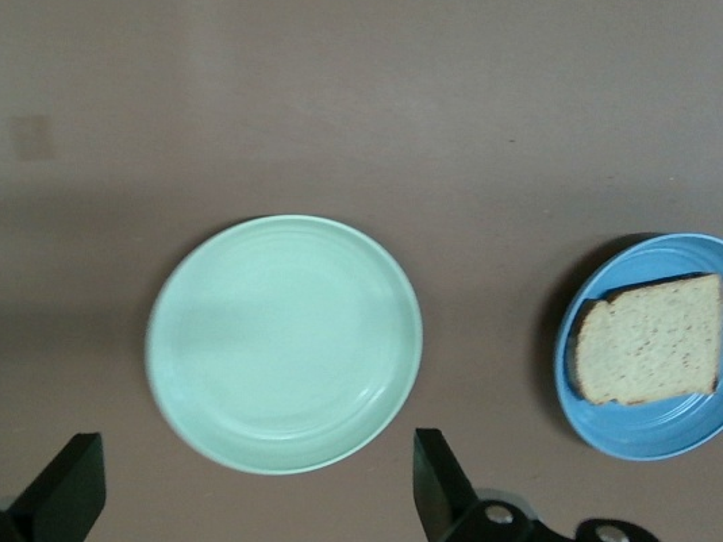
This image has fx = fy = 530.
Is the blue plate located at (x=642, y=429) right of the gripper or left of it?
right
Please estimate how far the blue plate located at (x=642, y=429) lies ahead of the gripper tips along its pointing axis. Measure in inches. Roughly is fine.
around 11 in
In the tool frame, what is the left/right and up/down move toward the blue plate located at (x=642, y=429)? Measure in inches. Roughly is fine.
right 12 in, down 5 in
